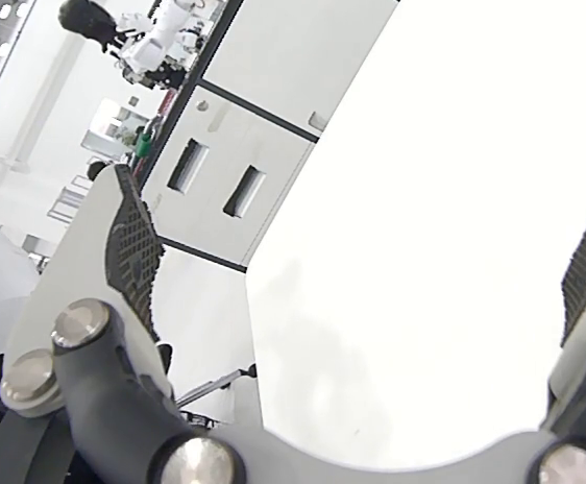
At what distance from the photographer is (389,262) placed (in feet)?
1.61

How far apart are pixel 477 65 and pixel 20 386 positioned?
485 millimetres

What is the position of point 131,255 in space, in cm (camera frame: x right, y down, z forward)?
(-3.3, 0.2, 11.2)

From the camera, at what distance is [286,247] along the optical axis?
2.515 ft

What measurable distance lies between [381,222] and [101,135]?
5.80m

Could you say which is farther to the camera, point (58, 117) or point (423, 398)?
point (58, 117)

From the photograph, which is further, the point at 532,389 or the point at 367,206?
the point at 367,206

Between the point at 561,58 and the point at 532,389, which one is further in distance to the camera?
the point at 561,58

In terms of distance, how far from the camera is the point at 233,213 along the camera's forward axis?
1.15 metres

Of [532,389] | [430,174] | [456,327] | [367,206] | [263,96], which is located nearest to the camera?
[532,389]

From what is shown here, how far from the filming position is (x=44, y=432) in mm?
89

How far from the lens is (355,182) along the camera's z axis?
63.9cm

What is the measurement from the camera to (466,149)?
0.44 m

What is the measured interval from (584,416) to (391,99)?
610 millimetres

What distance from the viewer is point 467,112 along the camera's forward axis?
1.512ft

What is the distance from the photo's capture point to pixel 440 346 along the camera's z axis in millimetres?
382

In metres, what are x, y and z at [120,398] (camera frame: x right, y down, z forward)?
(-0.023, 0.021, 0.080)

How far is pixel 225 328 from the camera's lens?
288.9cm

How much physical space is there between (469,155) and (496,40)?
0.14 metres

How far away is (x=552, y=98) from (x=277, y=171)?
0.79m

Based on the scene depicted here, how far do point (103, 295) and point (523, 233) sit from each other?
0.31 m

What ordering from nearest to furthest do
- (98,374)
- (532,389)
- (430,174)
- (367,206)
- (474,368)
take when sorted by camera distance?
1. (98,374)
2. (532,389)
3. (474,368)
4. (430,174)
5. (367,206)

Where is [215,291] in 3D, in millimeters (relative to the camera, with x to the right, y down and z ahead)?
(-483, 293, 3351)
